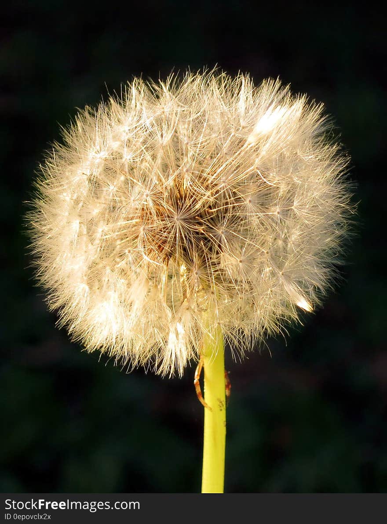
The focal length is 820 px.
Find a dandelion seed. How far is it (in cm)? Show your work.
Location: (188, 218)
Endpoints: (44, 286), (335, 147)
Size in pixels = sqrt((335 - 44)^2 + (286 - 147)^2) = 322 px
Physical size: about 4.4 cm
Distance from the camera = focal length * physical size / size in pixels = 820 * 4.4 / 322 = 11.2 cm
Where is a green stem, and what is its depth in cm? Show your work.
Location: (214, 413)
Endpoints: (214, 492), (217, 328)
Size in pixels = sqrt((217 - 214)^2 + (492 - 328)^2) = 164 px
Physical size: about 2.2 cm
Distance from the camera = focal length * physical size / size in pixels = 820 * 2.2 / 164 = 11.0 cm
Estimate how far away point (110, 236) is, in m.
0.11
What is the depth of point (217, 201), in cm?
10.9
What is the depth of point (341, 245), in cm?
12.1
